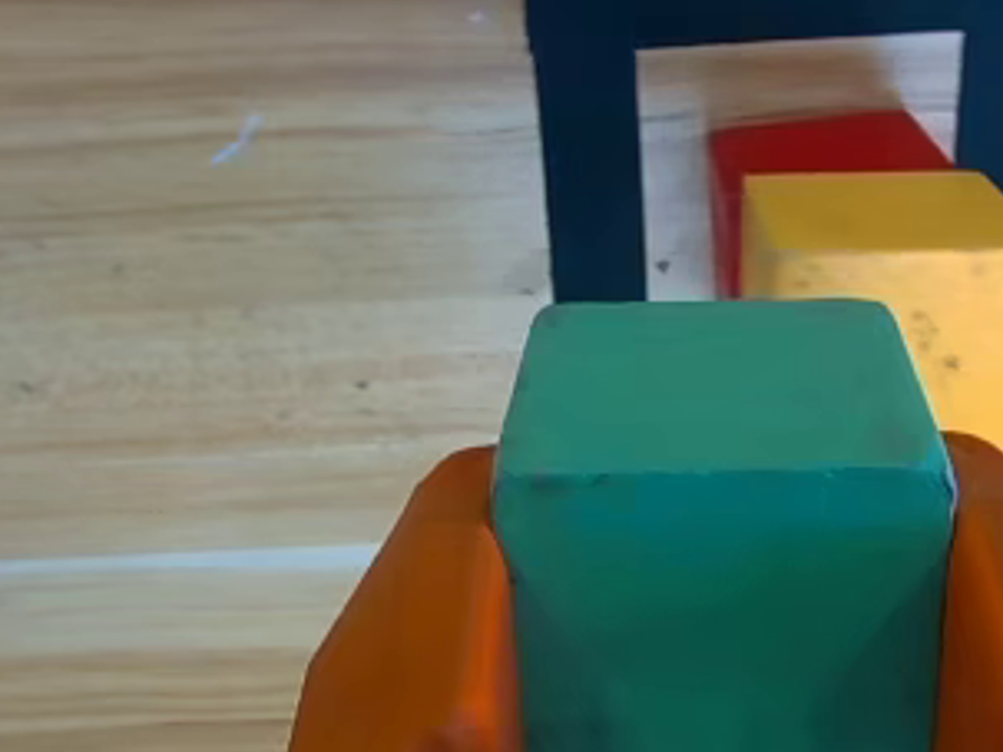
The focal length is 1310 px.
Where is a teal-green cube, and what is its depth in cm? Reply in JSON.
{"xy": [719, 472], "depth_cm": 11.5}
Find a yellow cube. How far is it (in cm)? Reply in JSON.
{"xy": [935, 243], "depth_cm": 18.7}
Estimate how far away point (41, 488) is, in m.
0.290
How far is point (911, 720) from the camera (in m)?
0.124
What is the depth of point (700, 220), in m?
0.264
